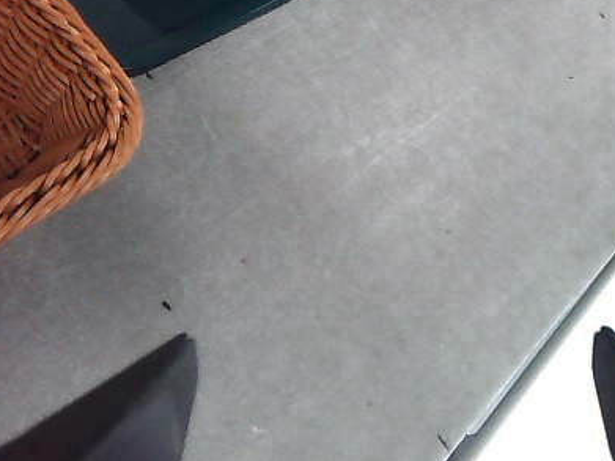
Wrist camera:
Give the lateral move that would center the gripper on the wicker basket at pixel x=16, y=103. Use centimeters.
Answer: left 17.6
How far is the wicker basket from where the picture was taken (centimeters)?
Answer: 33.0
